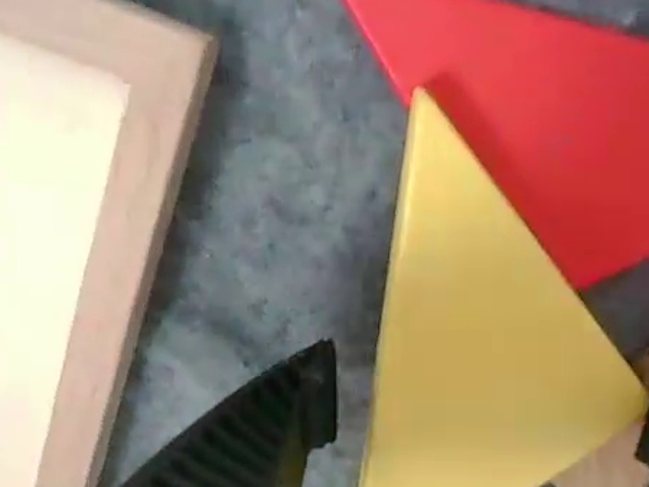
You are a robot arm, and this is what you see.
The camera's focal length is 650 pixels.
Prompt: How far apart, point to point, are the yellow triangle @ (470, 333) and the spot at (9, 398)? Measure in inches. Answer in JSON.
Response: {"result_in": 3.6}

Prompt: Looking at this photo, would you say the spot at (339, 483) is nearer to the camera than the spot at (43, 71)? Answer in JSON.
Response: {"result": false}

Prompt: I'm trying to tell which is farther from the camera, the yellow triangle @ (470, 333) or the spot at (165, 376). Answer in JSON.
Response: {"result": "spot at (165, 376)"}

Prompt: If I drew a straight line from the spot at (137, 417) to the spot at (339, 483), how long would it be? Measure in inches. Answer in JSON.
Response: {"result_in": 1.7}

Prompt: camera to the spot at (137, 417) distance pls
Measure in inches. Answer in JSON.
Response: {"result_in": 5.3}

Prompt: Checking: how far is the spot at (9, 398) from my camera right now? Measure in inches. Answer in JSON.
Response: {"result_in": 5.2}

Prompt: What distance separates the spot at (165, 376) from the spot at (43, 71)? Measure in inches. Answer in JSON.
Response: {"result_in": 2.4}

